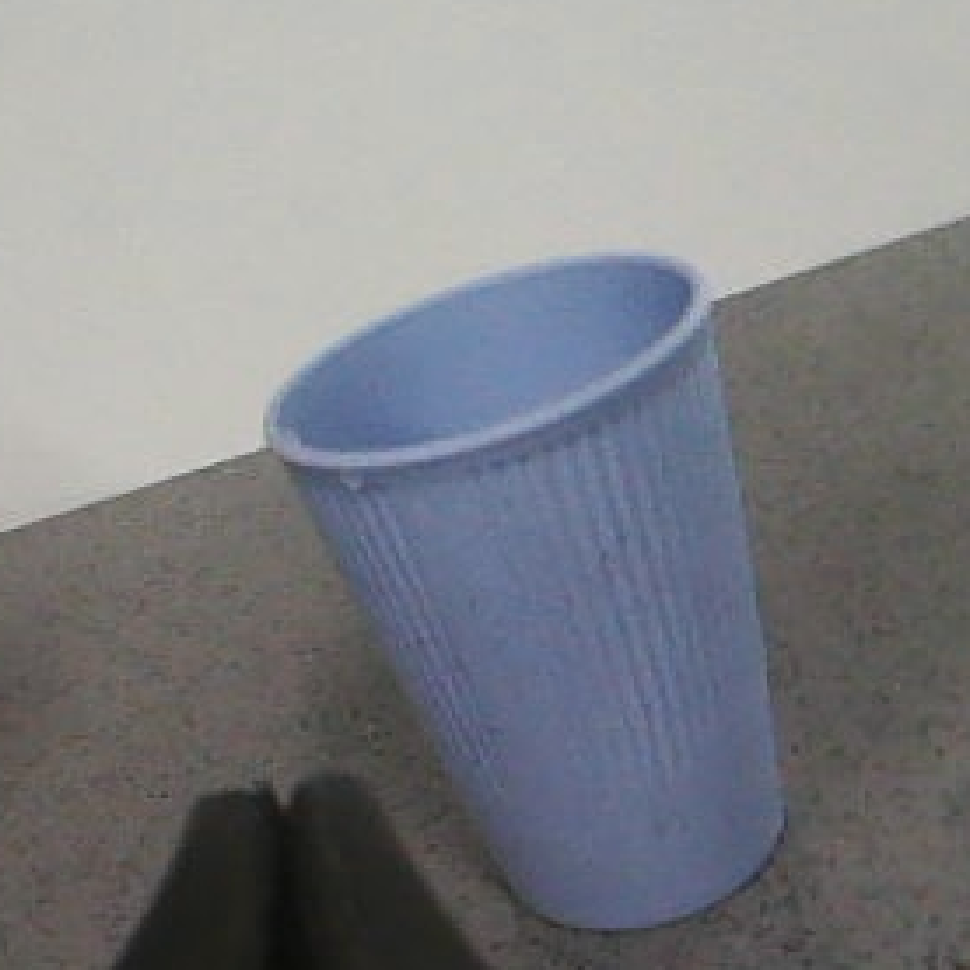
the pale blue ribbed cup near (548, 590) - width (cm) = 6.7
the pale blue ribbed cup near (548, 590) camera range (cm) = 28.1
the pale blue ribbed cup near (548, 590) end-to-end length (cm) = 12.4
